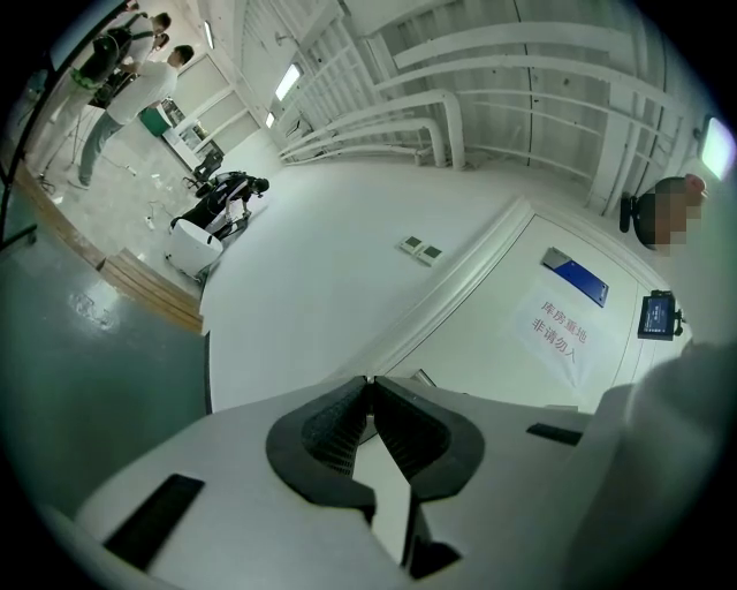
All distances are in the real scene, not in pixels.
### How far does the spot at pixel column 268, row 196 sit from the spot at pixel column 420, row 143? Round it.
Approx. 285 centimeters.

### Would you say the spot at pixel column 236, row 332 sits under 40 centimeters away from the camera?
No.

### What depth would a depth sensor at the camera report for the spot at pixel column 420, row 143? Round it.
Approx. 106 centimeters.

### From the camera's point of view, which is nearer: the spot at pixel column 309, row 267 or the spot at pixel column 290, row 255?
The spot at pixel column 309, row 267.

